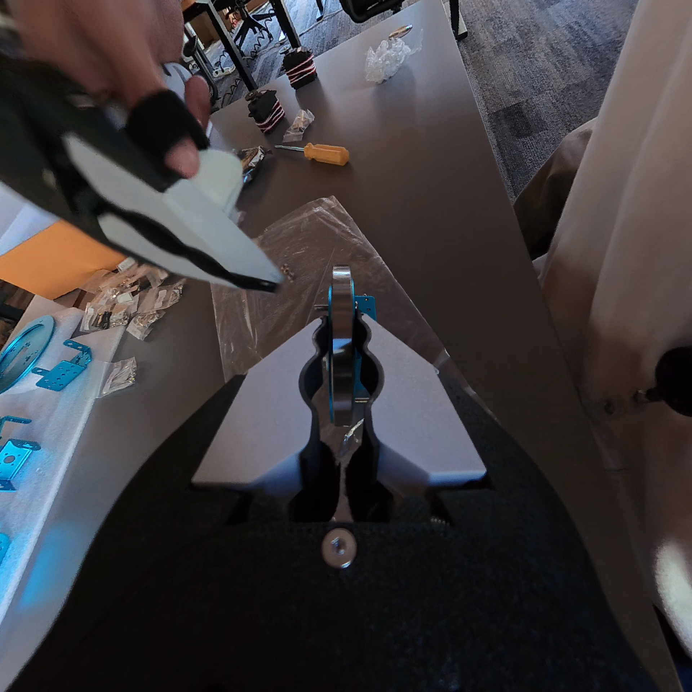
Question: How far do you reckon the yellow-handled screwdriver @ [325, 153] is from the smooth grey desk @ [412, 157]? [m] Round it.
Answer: I'd say 0.10 m.

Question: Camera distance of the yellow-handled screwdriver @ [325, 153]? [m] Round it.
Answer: Approximately 0.34 m.

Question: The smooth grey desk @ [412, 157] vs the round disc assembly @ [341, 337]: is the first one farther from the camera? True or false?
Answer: true

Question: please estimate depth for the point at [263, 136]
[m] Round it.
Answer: Maybe 0.46 m.

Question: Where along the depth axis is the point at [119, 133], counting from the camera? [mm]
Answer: Roughly 118 mm.

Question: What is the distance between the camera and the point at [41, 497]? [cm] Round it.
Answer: Depth: 28 cm.

